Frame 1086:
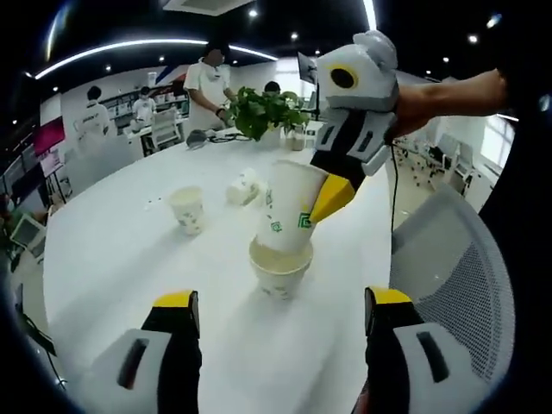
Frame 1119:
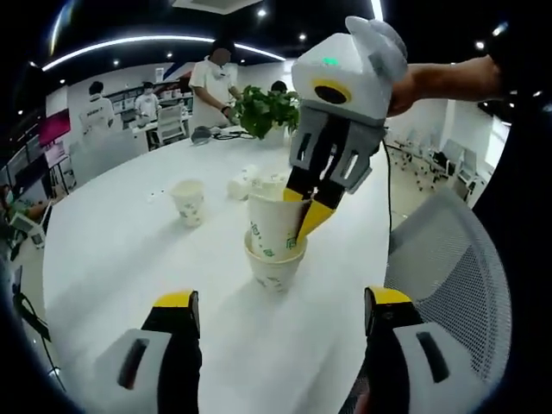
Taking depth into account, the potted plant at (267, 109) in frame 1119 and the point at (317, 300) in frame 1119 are 723 mm apart.
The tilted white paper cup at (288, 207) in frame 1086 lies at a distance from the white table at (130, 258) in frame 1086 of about 353 mm.
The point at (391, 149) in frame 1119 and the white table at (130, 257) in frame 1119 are 5301 mm apart.
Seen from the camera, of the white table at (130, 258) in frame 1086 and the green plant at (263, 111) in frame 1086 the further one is the green plant.
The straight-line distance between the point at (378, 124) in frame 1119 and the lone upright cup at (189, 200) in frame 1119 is 320 mm.
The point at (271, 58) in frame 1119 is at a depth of 4486 mm.
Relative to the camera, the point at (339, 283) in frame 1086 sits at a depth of 266 mm.
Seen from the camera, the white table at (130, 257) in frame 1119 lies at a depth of 259 mm.
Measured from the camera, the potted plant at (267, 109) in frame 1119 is 694 mm away.
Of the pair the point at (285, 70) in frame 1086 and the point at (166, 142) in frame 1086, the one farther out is the point at (285, 70) in frame 1086.
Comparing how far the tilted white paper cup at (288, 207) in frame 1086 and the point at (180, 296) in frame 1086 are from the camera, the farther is the tilted white paper cup at (288, 207) in frame 1086.
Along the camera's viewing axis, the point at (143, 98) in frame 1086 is 2385 mm out.
